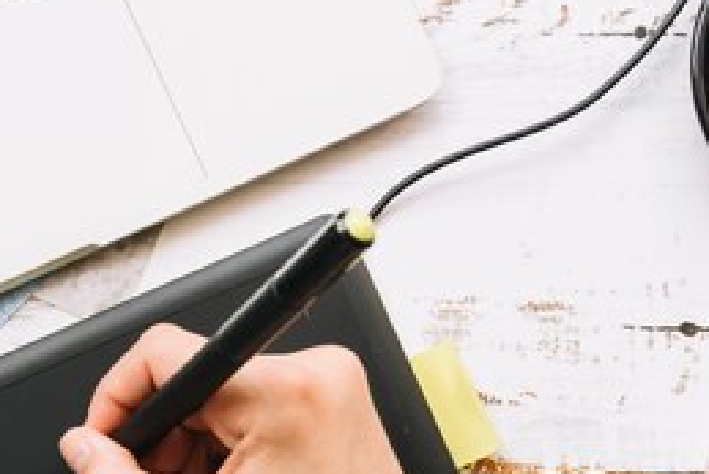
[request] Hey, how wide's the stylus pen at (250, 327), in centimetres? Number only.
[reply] 1.3
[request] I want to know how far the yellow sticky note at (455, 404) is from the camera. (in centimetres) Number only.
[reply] 73.3
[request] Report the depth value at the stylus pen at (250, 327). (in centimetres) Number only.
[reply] 59.2
